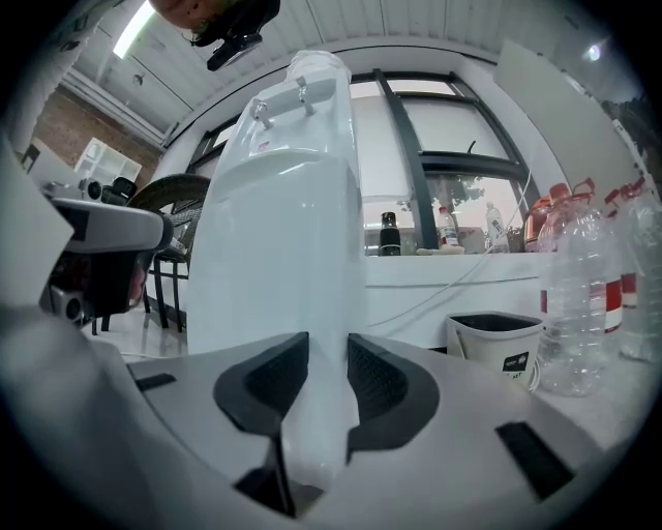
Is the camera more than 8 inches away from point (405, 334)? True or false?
True.

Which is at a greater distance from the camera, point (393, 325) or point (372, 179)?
Point (372, 179).

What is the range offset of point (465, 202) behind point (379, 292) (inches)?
12.0 inches.

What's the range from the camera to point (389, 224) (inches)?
27.0 inches.

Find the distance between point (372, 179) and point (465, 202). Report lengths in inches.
23.9 inches.

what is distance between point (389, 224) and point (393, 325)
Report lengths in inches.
17.7 inches.

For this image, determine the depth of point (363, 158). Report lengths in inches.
36.6 inches.

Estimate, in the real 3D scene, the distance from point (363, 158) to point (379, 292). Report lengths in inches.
35.7 inches.

